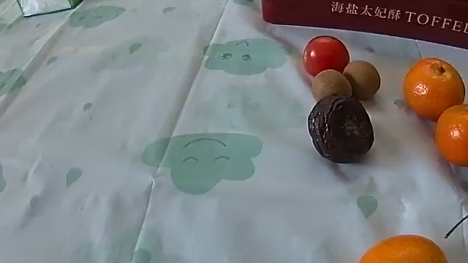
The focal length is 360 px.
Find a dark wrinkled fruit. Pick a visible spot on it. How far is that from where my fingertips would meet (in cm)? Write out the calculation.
Where the fingertips would meet: at (261, 260), depth ≈ 13.1 cm
Dark wrinkled fruit: at (341, 133), depth ≈ 18.0 cm
Ahead = object depth - fingertip depth = 18.0 - 13.1 = 4.9 cm
Right of the fingertips ≈ 4.1 cm
Down from the fingertips ≈ -5.3 cm
Total distance = √(ahead² + right² + down²) = √(4.9² + 4.1² + (-5.3)²) = 8.3 cm
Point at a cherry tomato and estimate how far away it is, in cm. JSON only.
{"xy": [325, 52], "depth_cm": 21.8}
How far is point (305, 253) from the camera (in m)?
0.17
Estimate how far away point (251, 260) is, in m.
0.17
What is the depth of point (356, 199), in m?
0.18
